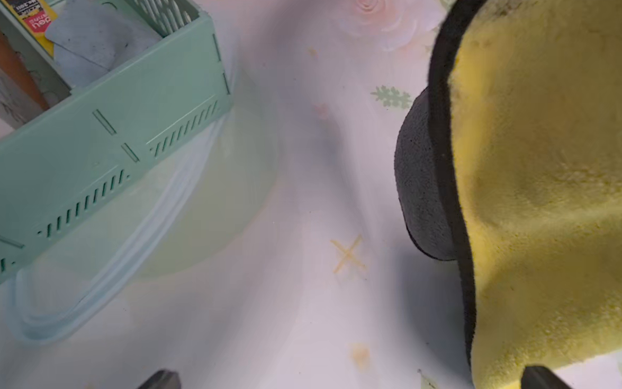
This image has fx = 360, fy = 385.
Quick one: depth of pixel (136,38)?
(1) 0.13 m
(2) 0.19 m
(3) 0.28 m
3
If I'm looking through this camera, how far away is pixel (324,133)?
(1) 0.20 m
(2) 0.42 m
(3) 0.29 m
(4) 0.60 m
3
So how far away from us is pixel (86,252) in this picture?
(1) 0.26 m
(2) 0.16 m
1
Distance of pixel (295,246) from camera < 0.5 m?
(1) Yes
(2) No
1
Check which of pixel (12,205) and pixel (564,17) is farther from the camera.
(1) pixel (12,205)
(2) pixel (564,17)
1
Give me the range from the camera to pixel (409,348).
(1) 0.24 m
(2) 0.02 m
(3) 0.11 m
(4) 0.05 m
1
